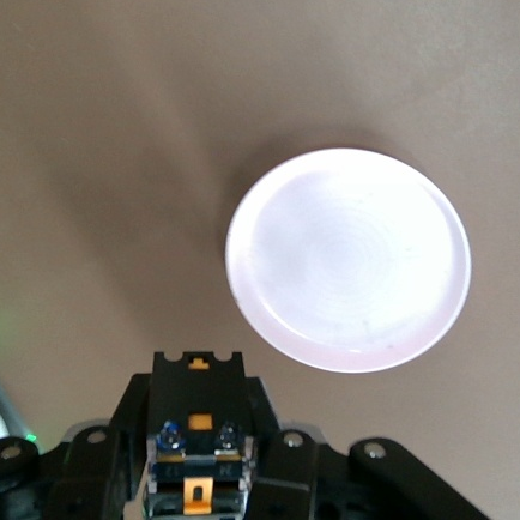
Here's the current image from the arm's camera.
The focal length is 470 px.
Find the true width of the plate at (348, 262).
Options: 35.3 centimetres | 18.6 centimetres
18.6 centimetres

